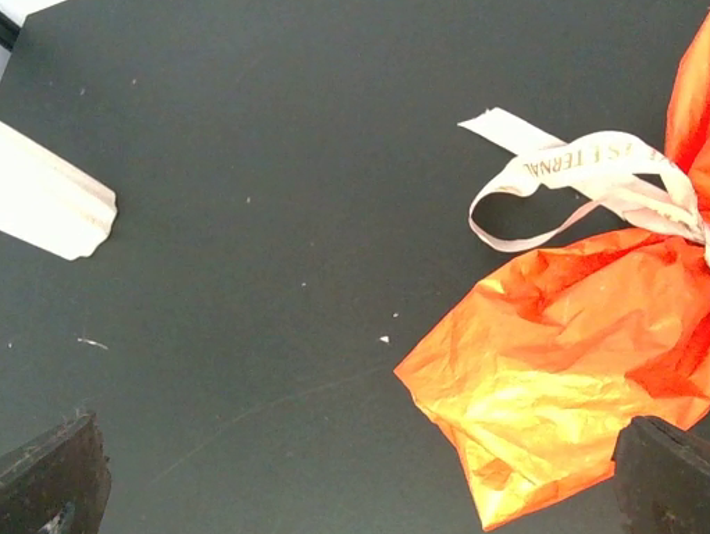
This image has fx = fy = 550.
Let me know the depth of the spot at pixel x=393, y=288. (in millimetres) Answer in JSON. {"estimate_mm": 375}
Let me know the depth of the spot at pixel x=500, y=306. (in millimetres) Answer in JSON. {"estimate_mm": 276}
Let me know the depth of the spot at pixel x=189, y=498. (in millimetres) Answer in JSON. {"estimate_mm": 382}
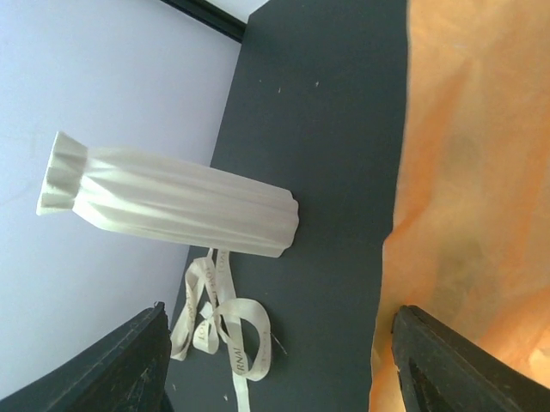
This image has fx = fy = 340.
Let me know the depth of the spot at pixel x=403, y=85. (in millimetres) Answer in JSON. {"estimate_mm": 289}
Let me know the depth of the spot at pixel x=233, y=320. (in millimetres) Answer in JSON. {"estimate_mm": 429}
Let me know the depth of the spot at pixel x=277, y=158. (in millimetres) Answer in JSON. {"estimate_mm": 437}
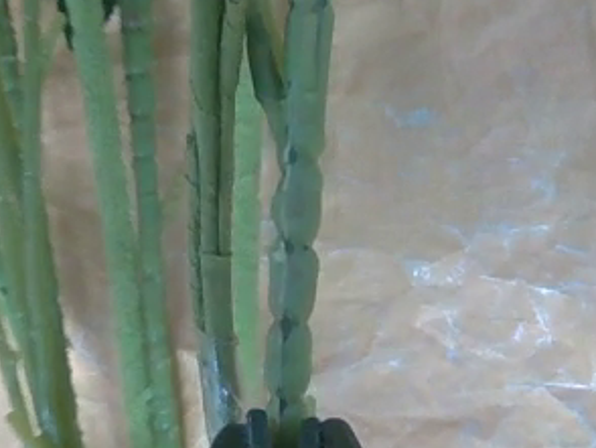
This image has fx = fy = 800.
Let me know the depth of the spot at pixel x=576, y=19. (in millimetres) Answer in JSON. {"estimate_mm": 148}
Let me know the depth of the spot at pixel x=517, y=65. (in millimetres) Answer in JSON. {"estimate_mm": 151}
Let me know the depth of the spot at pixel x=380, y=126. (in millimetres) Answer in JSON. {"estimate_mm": 160}
